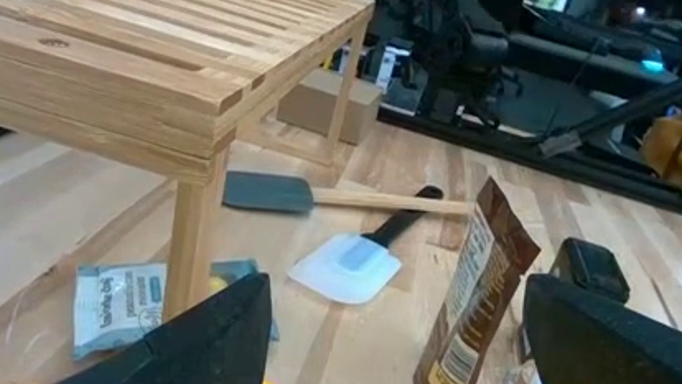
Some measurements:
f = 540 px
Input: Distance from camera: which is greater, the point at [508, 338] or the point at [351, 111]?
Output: point at [351, 111]
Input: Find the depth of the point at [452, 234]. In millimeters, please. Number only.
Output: 485
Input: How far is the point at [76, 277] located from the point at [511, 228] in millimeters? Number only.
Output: 248
